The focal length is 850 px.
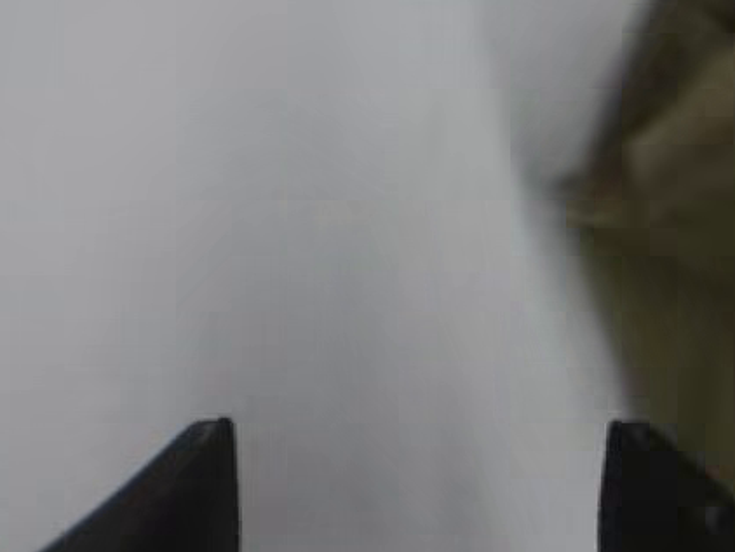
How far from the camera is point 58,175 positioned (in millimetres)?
365

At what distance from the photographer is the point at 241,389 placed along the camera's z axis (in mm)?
318

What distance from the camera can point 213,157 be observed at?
0.36 meters

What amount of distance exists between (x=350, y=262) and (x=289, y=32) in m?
0.12

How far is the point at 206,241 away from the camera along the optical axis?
0.35m

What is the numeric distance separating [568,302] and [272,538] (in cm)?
13.7

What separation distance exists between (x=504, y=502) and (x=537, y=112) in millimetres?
164

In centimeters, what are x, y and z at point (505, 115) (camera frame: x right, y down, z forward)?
(5.9, -6.8, 36.0)

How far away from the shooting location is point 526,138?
13.98 inches

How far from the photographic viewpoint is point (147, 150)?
0.37 metres

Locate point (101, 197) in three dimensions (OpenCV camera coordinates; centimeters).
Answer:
(-11.0, -3.3, 36.0)

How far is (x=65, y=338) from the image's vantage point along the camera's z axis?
1.096ft

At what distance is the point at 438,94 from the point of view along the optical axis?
0.37 meters

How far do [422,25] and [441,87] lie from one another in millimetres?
35

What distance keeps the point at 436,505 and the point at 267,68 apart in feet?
0.67

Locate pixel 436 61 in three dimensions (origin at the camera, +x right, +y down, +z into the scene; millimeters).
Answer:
(30, -94, 374)

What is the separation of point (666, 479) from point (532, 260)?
23.8 cm

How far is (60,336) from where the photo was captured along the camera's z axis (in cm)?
33.5
